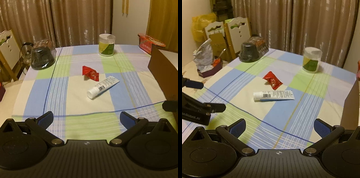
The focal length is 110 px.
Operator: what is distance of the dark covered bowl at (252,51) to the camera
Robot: 527 mm
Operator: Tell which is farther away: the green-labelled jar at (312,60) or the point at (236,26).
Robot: the point at (236,26)
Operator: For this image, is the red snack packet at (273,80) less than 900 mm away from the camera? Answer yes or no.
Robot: yes
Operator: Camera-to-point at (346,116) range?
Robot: 242 mm
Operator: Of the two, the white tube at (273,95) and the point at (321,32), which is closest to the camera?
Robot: the white tube at (273,95)
